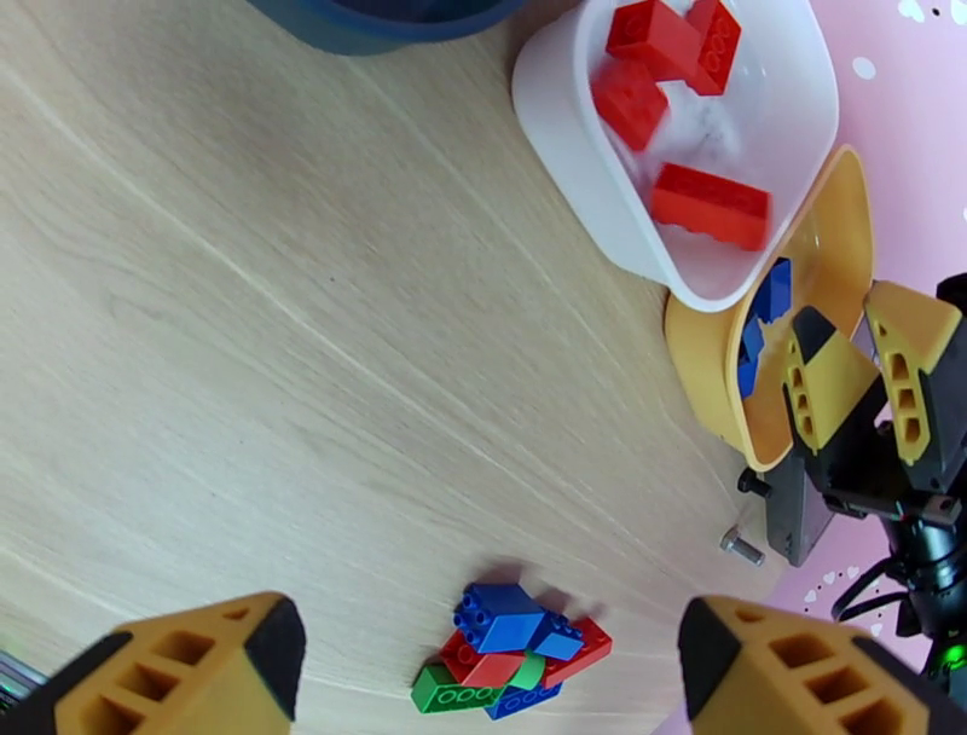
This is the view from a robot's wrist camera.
What 3D move in camera directions (left/right, up/down, forward/back) takes the white tray @ 766,133 to the position of the red lego @ 719,208? Roughly is fine. 0.08m to the left, 0.09m down, 0.06m back
With the wrist camera held in place, toward which side should the adjoining yellow tray @ 827,246 be moved to centre it horizontally in the image? left
Which horizontal direction in the frame should the gripper slide to get away from the green lego @ 438,693? right
Relative to where the red lego @ 719,208 is, is the adjoining yellow tray @ 827,246 closer to the lens or farther from it? farther
In the photo, compared with the green lego @ 438,693, is the white tray @ 766,133 down or up? up
What vertical direction in the picture is the green lego @ 438,693 from the adjoining yellow tray @ 827,246, up or down? down
